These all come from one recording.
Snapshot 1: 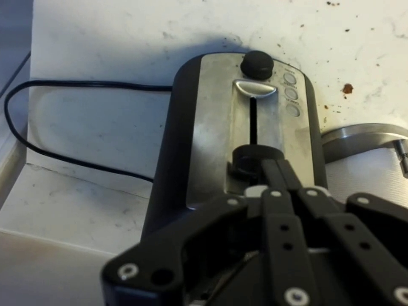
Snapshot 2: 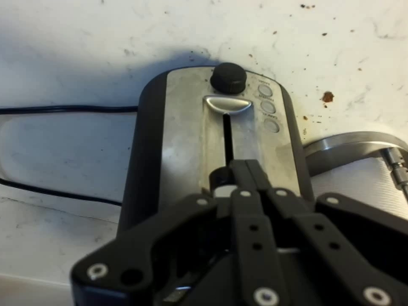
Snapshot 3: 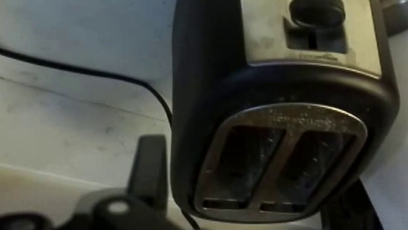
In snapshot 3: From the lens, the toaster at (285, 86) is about thirty-three centimetres away.
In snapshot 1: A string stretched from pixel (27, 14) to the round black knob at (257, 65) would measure sixty-three centimetres.
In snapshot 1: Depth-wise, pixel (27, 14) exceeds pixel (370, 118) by thirty-three centimetres.
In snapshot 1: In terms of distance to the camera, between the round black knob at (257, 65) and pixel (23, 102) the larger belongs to pixel (23, 102).
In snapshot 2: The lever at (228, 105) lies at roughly twenty-three centimetres from the camera.
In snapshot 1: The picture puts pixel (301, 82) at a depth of twenty-seven centimetres.
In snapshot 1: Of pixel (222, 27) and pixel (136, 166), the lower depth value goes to pixel (222, 27).
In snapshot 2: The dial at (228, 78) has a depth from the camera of twenty-four centimetres.
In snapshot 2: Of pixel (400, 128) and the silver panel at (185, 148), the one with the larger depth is pixel (400, 128).
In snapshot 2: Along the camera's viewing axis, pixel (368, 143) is thirty-four centimetres out.
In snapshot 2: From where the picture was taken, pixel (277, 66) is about twenty-eight centimetres away.
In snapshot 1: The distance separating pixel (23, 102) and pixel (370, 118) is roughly forty-nine centimetres.
